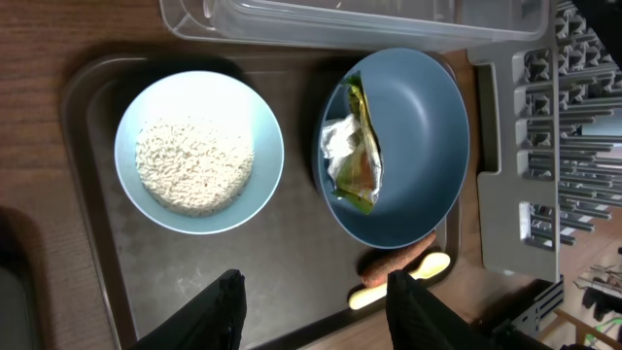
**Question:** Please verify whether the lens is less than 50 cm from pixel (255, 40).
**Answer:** yes

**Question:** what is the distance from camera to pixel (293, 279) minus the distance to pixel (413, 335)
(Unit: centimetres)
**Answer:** 25.9 cm

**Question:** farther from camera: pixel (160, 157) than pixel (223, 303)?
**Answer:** yes

